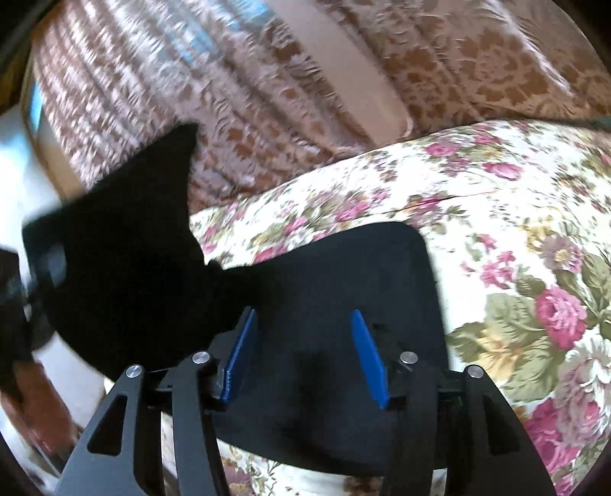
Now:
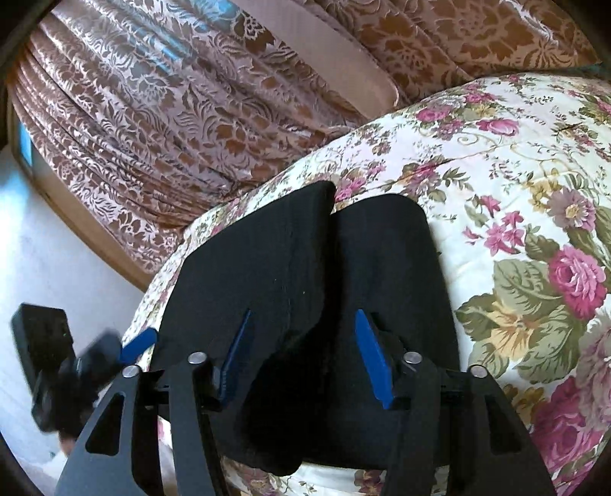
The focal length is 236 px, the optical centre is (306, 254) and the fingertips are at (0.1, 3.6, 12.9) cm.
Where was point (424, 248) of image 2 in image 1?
[422, 276]
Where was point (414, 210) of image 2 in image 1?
[416, 239]
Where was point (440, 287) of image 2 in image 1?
[435, 313]
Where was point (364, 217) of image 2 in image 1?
[366, 240]
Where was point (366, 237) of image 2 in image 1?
[368, 259]
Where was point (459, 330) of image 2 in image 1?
[451, 352]
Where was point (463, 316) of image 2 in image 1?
[455, 339]
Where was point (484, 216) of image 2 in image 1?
[480, 252]
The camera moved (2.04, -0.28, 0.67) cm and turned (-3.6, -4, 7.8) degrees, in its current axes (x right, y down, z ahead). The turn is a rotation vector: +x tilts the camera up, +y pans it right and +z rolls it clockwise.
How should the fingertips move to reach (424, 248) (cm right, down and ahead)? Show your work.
Same point in image 1: (422, 276)
Lens distortion: too large to triangulate
Depth ~ 13.9 cm
Right of the camera ~ 7.6 cm
Down from the camera ~ -0.4 cm
From the fingertips = (right, down, depth) - fingertips = (7.6, -0.4, 13.9) - (0.1, 3.6, 12.9) = (7.5, -4.0, 1.0) cm
If I closed now, would that point be between the fingertips? no
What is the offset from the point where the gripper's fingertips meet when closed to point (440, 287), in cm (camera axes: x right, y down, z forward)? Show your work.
Same point in image 1: (435, 313)
Lens distortion: too large to triangulate
Depth ~ 12.1 cm
Right of the camera ~ 7.8 cm
Down from the camera ~ 1.9 cm
From the fingertips = (right, down, depth) - fingertips = (7.8, 1.9, 12.1) - (0.1, 3.6, 12.9) = (7.7, -1.7, -0.8) cm
If I closed now, would that point be between the fingertips? no
